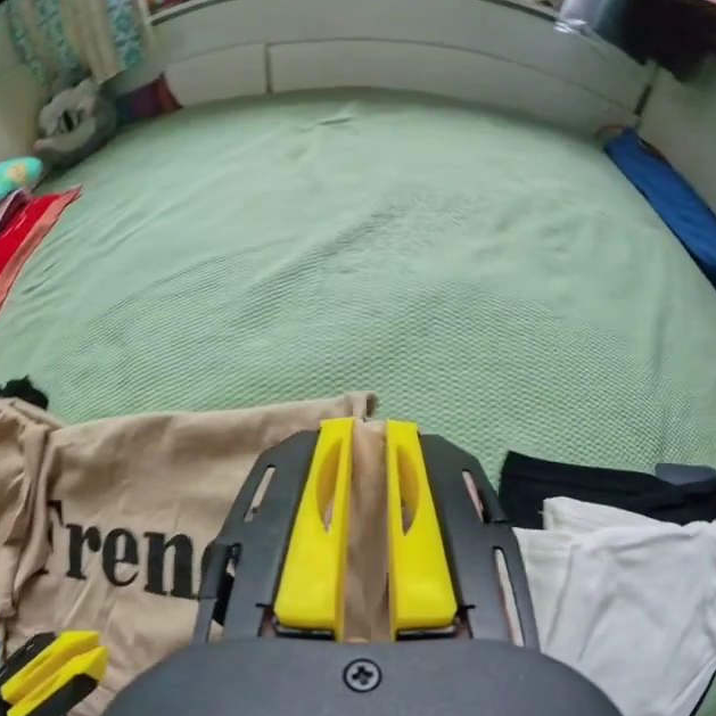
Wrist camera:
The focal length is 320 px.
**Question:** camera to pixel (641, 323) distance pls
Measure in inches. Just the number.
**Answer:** 14.8

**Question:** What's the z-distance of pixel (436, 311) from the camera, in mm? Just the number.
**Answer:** 369

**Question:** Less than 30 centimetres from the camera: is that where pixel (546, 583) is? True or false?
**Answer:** True

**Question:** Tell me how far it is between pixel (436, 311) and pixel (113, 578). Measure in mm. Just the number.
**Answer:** 467

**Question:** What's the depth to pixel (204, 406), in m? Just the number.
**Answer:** 0.310

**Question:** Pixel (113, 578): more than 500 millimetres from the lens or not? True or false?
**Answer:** False

